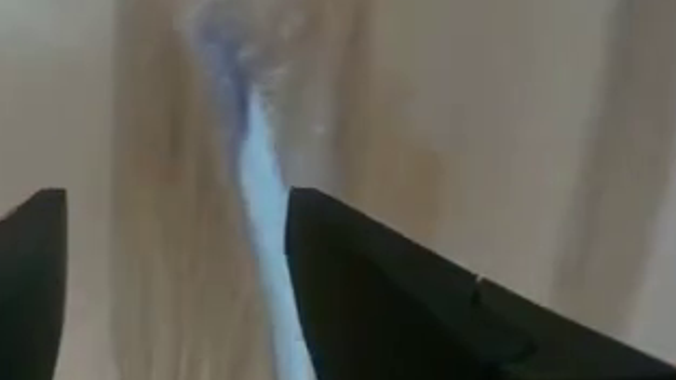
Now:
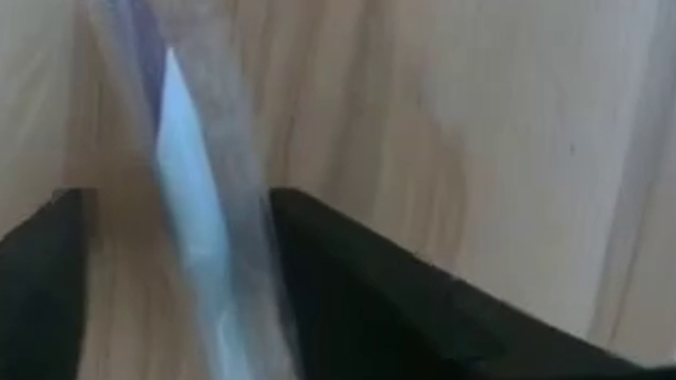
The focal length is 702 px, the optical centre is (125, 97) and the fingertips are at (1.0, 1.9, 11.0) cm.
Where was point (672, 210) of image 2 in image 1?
[613, 202]
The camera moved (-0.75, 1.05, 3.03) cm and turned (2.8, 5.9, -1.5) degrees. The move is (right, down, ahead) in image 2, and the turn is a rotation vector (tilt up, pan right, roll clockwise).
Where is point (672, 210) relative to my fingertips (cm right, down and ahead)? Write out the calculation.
Match in image 1: (613, 202)
Lens distortion: small
Corrected for the turn = (613, 202) rotated by (-2.8, -5.9, 1.5) degrees = (513, 241)
Shift in x = 513 − 672 = -159 px
Pixels from centre = 513 − 125 = 388 px
Depth = (focal length × move right − pixels from centre × move ahead) ÷ shift = (702 × (-0.75) − 388 × 3.03) ÷ (-159) = (-526.5 − 1175.64) ÷ (-159) = -1702.14 ÷ (-159) = 10.7 cm
Right of the camera = (x − centre x) × depth ÷ focal length = (672 − 125) × 10.7 ÷ 702 = 8.3 cm
Down from the camera = (y − centre y) × depth ÷ focal length = (210 − 97) × 10.7 ÷ 702 = 1.7 cm
From the fingertips = (right, down, depth) − fingertips = (8.3, 1.7, 10.7) − (1.0, 1.9, 11.0) = (7.3, -0.2, -0.3) cm
Between the fingers? no
